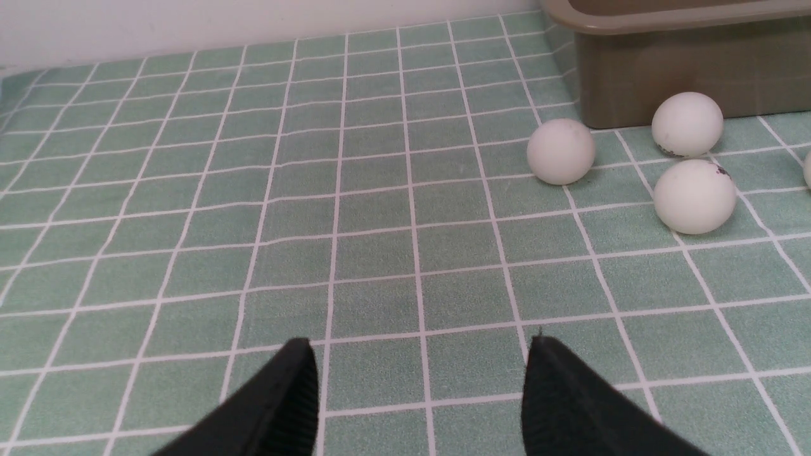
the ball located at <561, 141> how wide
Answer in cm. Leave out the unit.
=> 3.9
